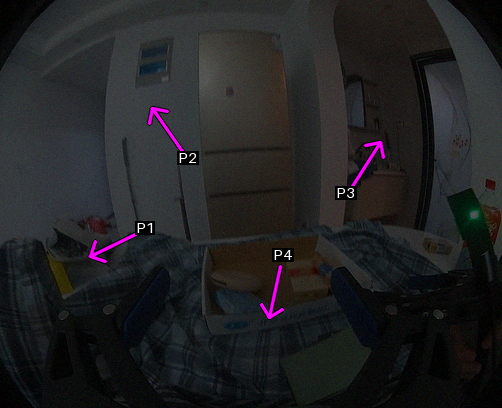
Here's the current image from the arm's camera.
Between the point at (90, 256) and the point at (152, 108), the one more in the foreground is the point at (90, 256).
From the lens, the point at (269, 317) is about 0.208 metres away.
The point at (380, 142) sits 1.712 metres from the camera.
